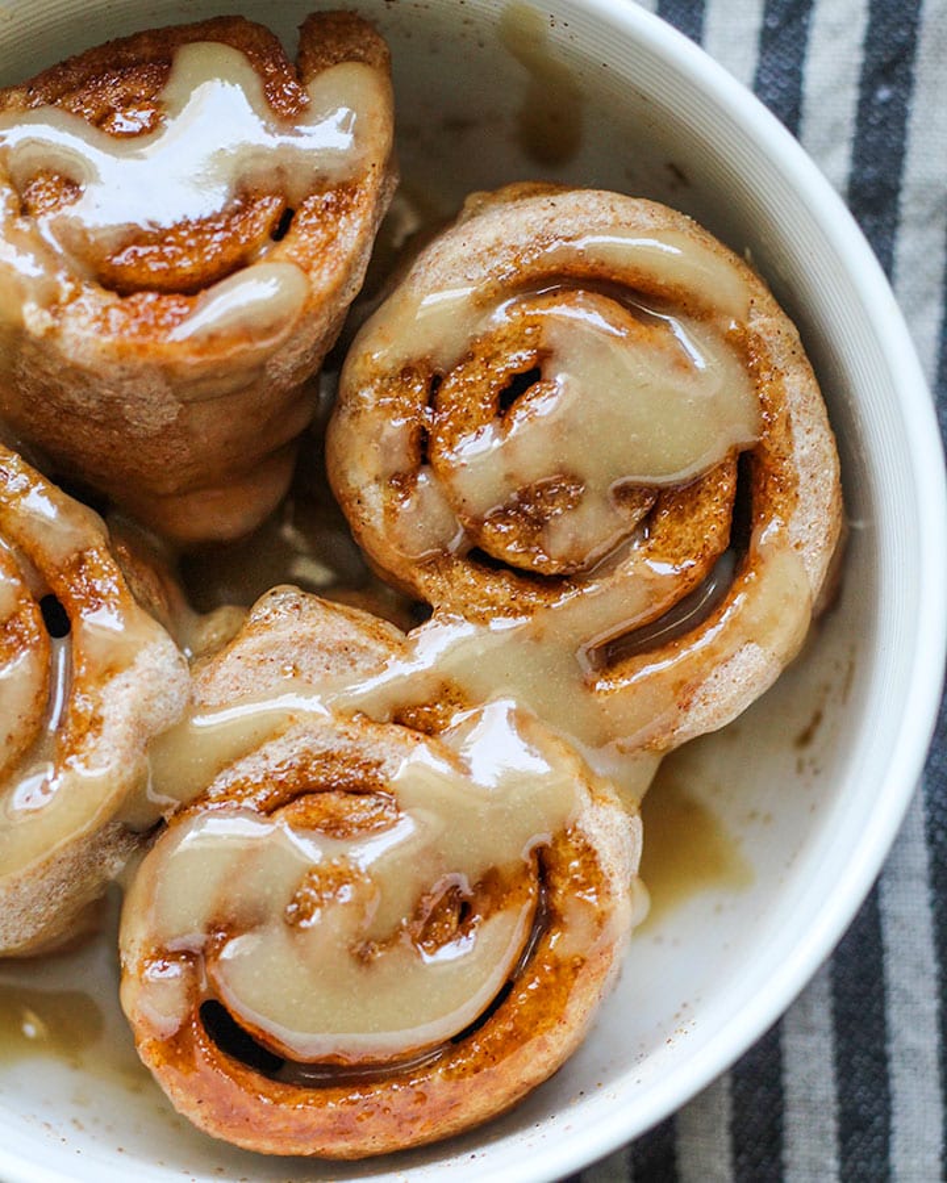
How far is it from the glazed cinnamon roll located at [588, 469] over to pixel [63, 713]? ~0.078m
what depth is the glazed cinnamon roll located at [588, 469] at ~0.304m
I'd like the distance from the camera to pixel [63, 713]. ~0.294m
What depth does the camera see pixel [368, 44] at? ~0.309m
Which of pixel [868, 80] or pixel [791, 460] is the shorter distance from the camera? pixel [791, 460]
